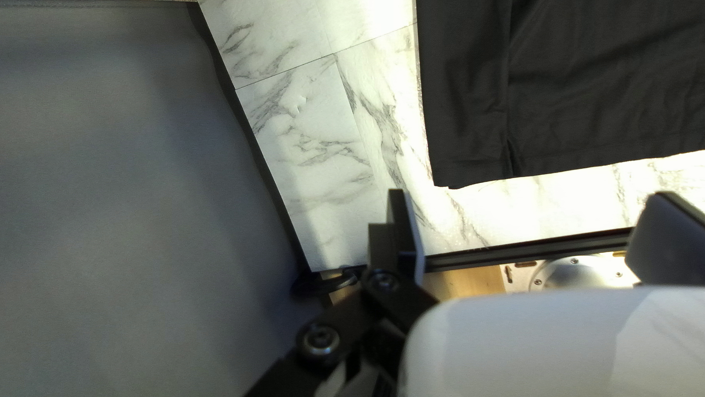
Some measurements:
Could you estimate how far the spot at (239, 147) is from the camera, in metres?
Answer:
0.593
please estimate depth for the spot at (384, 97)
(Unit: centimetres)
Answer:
51.3
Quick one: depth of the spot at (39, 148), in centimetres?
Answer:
35.6
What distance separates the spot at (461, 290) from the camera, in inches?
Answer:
23.8
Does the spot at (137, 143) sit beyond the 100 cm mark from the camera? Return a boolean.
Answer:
False
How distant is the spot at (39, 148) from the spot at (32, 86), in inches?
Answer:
2.2
